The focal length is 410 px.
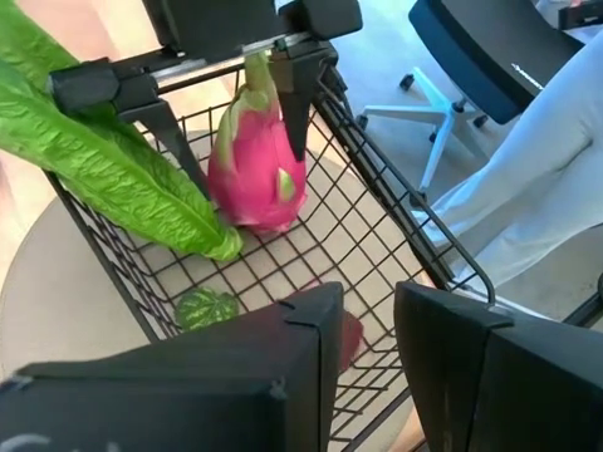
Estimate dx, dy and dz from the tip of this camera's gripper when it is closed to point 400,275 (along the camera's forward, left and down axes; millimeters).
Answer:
(332, -90, 34)

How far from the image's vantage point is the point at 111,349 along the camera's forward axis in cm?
33.9

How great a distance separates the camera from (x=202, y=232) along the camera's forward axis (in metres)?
0.31

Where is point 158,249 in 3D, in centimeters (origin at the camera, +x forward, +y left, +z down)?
(38.8, 13.1, 2.2)

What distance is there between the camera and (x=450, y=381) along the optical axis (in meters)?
0.07

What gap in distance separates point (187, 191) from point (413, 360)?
0.24 m

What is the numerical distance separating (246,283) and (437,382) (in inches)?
12.97

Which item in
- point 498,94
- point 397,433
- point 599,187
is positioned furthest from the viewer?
point 498,94

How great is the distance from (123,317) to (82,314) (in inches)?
1.24

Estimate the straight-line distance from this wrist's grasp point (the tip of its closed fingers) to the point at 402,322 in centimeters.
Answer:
1.7

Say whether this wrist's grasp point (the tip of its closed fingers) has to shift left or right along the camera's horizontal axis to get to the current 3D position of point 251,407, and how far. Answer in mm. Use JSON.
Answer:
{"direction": "left", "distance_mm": 23}

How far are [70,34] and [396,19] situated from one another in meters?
1.83

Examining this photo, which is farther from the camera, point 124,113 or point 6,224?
point 6,224

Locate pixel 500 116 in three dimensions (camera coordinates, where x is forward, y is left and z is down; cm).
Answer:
(113.9, -57.9, -31.9)

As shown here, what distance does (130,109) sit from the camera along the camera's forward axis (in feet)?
0.79

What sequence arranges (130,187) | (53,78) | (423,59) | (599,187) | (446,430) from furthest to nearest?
(423,59) > (599,187) > (130,187) > (53,78) > (446,430)

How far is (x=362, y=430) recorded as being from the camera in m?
0.35

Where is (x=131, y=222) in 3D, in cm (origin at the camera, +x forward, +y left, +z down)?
(27.3, 11.0, -0.2)

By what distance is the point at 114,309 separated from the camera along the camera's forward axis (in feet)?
1.16

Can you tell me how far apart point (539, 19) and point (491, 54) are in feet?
1.20

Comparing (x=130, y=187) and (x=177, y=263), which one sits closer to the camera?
(x=130, y=187)

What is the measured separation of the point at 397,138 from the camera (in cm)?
155.6

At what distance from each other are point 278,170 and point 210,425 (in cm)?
31.3

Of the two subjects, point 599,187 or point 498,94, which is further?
point 498,94

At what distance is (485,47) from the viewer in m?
1.09

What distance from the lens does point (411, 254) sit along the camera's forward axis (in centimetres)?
45.6

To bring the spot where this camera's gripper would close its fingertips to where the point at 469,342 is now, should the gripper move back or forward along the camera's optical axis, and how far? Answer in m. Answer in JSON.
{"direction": "back", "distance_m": 0.044}
